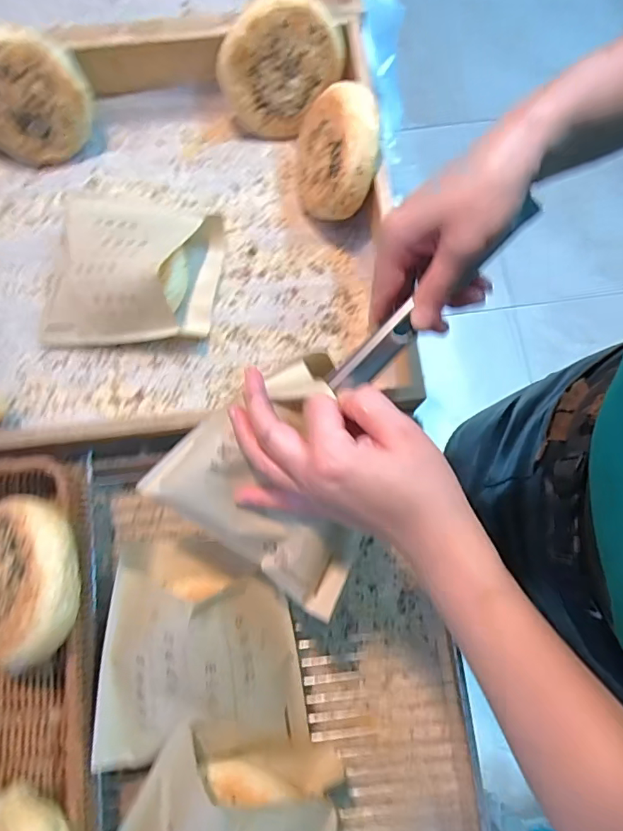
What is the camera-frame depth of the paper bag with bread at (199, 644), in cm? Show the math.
Edges: (144, 542), (143, 768)
True size parallel to the image plane ≈ 17.0 cm
Apparent size = √((144 − 143)² + (768 − 542)²) = 226 px
Focal length ≈ 500 px
Distance = focal length × true size ÷ apparent size = 500 × 17.0 ÷ 226 = 37.6 cm
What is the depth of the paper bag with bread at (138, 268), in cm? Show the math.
Edges: (52, 271), (221, 270)
True size parallel to the image plane ≈ 16.5 cm
Apparent size = √((221 − 52)² + (271 − 270)²) = 169 px
Distance = focal length × true size ÷ apparent size = 500 × 16.5 ÷ 169 = 48.8 cm
